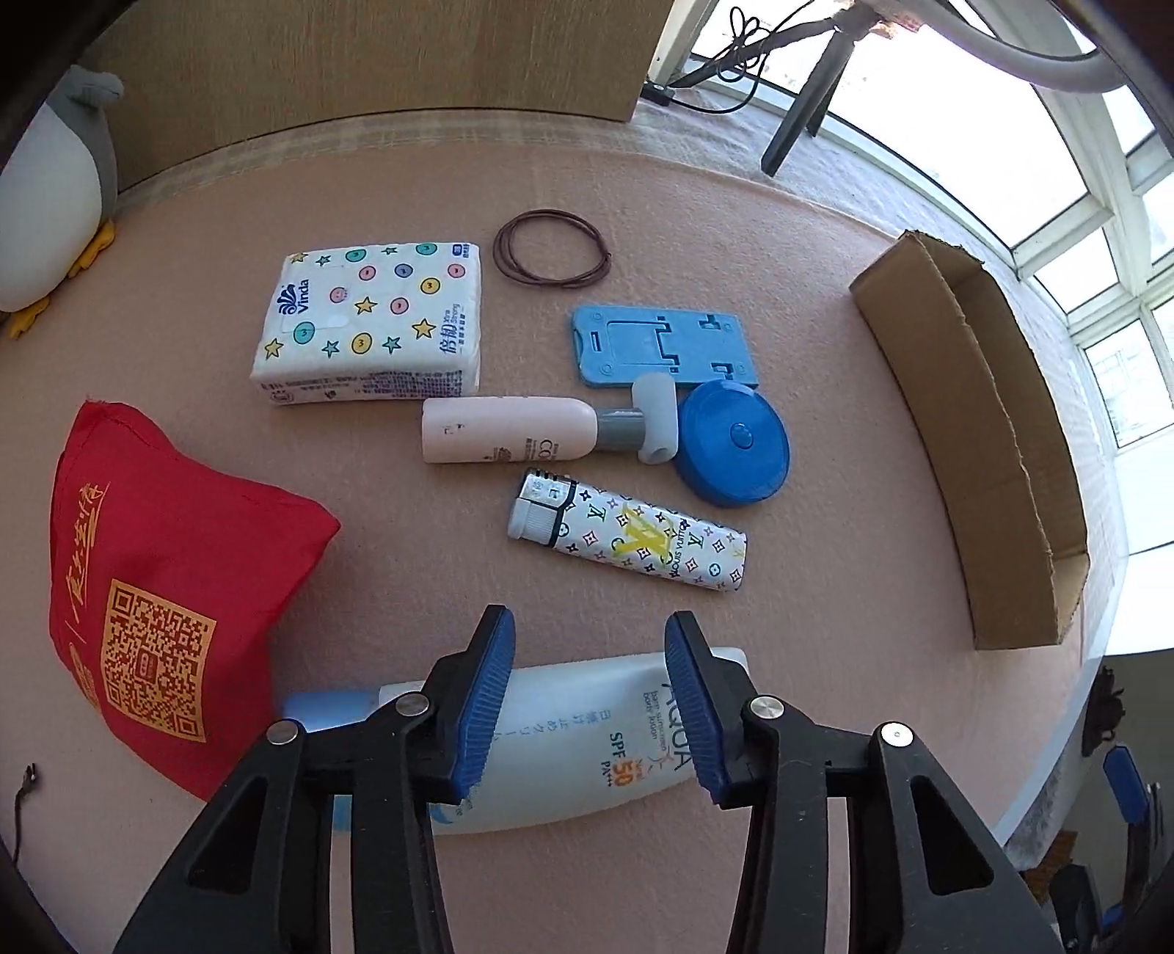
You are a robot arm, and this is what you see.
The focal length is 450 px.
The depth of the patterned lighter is 5.4 inches.
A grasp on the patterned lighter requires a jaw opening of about 0.9 inches.
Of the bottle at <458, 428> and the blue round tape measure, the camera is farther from the blue round tape measure.
